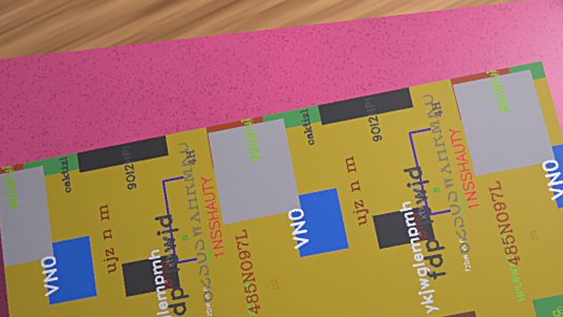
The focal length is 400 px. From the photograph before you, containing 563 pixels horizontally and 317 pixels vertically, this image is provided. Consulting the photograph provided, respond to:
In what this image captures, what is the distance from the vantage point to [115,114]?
19.0 centimetres

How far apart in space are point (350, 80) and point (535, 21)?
8.9 cm

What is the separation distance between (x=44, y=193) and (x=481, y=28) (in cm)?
21.0

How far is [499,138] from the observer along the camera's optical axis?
0.170 meters

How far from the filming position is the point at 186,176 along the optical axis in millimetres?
173

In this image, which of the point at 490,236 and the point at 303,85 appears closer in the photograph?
the point at 490,236

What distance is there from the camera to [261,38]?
19.3 cm

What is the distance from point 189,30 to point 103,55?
0.043 m

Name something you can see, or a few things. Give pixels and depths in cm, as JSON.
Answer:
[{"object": "book", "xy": [316, 233], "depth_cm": 16.8}]

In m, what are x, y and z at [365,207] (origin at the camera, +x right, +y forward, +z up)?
(0.035, 0.169, -0.020)

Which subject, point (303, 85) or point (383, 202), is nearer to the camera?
point (383, 202)

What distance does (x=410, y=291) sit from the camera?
164mm

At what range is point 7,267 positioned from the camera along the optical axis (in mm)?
171

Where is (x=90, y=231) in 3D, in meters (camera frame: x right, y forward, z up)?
(-0.081, 0.171, -0.031)

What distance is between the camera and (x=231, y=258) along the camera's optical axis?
16.8cm

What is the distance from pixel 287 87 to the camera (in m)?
0.189
